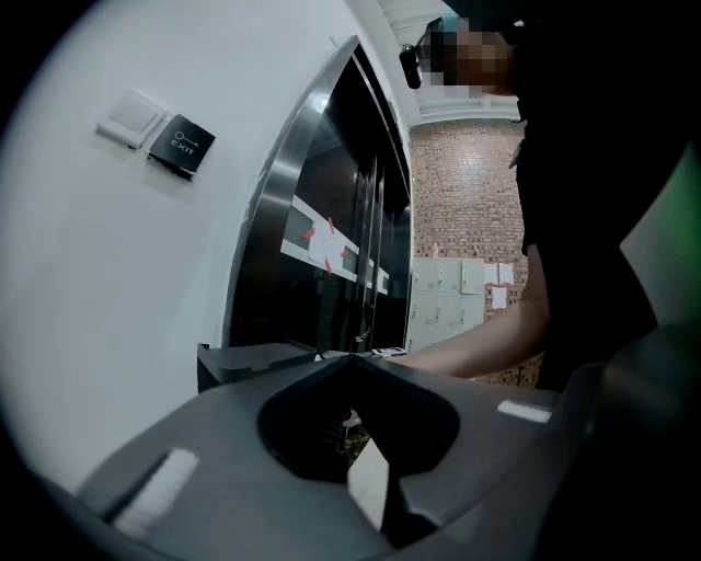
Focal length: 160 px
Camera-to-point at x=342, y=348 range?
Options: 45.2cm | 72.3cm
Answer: 72.3cm
